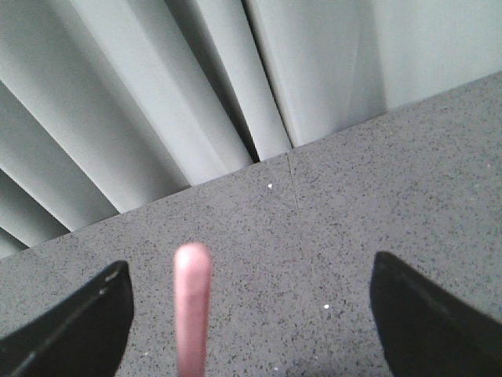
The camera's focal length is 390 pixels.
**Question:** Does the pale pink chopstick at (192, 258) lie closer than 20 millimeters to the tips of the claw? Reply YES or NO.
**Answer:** NO

